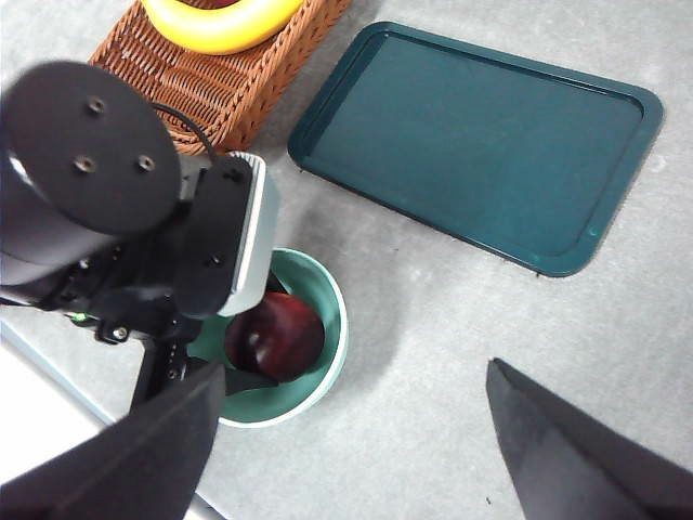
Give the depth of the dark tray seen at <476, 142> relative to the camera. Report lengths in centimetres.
38.8 centimetres
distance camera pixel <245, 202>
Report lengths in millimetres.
219 millimetres
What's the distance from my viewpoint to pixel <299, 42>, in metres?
0.429 metres
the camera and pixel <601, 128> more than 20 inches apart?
no
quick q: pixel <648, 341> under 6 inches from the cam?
no
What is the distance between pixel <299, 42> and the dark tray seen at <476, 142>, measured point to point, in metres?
0.179 metres
